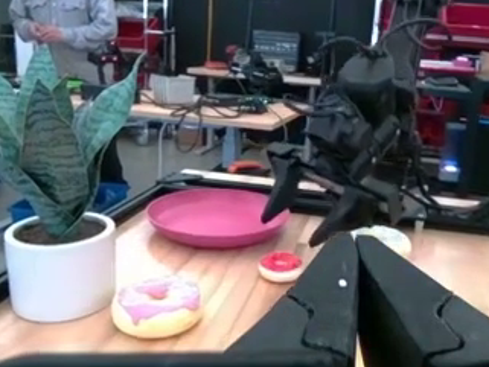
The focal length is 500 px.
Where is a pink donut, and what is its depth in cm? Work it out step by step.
Pixel: (157, 306)
Edge pixels: (111, 306), (200, 306)
Size in pixels = 200 − 111 = 89 px
Real size ≈ 7.7 cm
Distance from the camera = focal length × real size ÷ size in pixels = 500 × 7.7 ÷ 89 = 43.3 cm
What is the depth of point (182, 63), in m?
4.221
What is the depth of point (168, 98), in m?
2.489
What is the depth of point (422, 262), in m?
0.634
